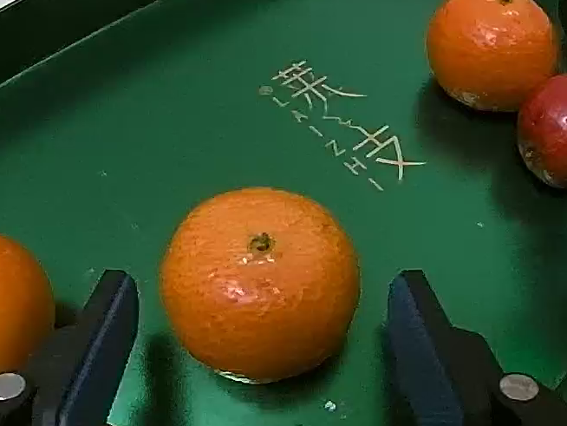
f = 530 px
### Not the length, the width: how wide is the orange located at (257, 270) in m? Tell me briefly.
Just about 0.041 m.

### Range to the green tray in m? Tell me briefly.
About 0.199 m.

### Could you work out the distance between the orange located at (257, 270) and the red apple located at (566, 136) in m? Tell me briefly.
I get 0.096 m.

